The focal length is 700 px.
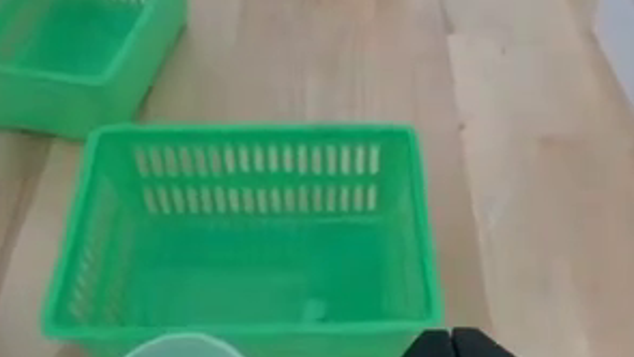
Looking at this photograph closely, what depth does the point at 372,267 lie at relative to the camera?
1.125ft

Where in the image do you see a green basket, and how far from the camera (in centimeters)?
(248, 237), 35.7 centimeters

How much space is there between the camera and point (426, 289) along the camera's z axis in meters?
0.270

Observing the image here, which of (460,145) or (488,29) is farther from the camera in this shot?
(488,29)

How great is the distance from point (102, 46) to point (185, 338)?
286 millimetres

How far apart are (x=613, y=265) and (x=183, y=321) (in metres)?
0.215

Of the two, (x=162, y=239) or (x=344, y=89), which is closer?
(x=162, y=239)

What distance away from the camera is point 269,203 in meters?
0.353

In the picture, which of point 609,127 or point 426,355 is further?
point 609,127

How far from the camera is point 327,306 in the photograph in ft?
1.077

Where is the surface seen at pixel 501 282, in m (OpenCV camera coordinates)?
(0.092, 0.052, 0.338)

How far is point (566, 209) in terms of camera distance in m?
0.370

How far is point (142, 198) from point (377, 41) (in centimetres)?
19.9

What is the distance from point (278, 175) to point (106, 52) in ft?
0.583

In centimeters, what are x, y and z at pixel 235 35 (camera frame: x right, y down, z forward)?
(-5.2, -9.2, 47.3)

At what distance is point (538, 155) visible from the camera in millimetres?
398

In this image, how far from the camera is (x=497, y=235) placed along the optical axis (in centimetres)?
35.8

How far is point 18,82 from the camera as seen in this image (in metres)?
0.370
